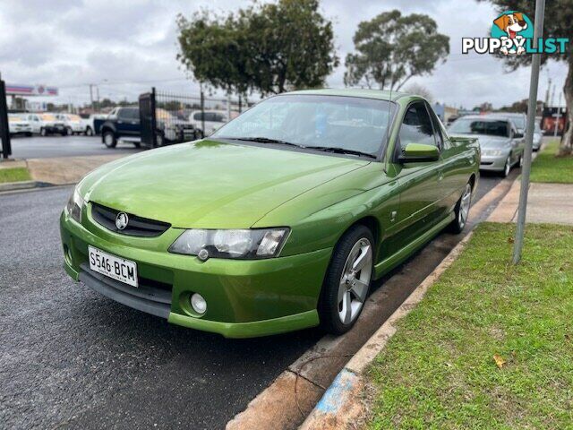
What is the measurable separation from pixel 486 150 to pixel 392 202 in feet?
29.9

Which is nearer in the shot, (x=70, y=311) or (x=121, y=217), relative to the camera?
(x=121, y=217)

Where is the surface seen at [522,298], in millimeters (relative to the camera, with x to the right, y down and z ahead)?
(1699, 603, 3402)

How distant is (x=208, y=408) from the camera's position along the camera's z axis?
7.56ft

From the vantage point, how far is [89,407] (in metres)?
2.27

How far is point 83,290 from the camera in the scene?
3.62 metres

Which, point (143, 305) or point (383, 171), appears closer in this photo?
point (143, 305)

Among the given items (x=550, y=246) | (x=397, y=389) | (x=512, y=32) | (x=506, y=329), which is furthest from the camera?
(x=512, y=32)

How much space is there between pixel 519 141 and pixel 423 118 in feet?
32.7

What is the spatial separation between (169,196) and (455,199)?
3.55 metres

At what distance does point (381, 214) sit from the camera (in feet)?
10.4

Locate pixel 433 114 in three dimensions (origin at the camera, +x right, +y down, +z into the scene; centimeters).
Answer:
(148, -102, 476)

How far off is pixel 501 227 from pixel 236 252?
428cm

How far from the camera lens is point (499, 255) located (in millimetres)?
4441

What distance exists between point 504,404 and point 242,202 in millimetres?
1609

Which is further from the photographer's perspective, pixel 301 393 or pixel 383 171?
pixel 383 171

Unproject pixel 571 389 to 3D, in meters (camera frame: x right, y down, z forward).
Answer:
(1.41, 0.86, 2.33)

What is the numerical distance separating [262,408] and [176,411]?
0.41 meters

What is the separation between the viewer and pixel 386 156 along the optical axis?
11.1 feet

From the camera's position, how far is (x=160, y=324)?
10.2 feet

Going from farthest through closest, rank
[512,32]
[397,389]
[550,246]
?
[512,32]
[550,246]
[397,389]

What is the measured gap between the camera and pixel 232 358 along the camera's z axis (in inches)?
109

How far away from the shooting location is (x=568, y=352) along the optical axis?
2.65 m
